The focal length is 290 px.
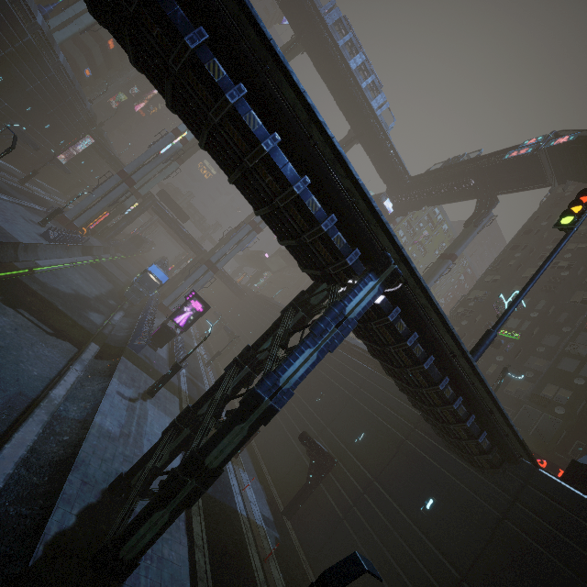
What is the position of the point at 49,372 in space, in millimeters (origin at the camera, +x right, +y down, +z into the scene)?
(-11868, 3867, 14305)

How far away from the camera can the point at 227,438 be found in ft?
27.6

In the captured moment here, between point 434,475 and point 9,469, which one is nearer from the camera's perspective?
point 9,469

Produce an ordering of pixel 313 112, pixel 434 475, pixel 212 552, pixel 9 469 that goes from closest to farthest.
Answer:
pixel 313 112, pixel 9 469, pixel 212 552, pixel 434 475

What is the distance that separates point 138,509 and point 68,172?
174 feet

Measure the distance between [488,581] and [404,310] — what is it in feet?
40.4

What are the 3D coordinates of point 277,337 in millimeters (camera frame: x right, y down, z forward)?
(-564, 1531, 10312)

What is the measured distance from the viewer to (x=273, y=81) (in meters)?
7.71

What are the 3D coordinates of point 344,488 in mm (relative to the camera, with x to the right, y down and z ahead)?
(3274, 12534, 18875)

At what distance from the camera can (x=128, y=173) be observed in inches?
1487

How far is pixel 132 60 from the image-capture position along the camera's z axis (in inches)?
317

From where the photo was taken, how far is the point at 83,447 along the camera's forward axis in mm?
10625

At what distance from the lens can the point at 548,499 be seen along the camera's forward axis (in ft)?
41.8

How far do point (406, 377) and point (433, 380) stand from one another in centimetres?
98

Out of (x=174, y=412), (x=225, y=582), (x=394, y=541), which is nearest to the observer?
(x=225, y=582)

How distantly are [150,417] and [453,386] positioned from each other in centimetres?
1524

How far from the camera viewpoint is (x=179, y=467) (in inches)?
319

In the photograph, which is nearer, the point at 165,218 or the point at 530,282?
the point at 530,282

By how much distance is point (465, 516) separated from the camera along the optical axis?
14.2 meters

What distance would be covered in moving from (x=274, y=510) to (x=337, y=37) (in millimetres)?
53644

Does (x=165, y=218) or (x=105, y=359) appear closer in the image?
(x=105, y=359)

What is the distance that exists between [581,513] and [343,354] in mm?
18430

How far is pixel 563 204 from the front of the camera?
38.7 metres
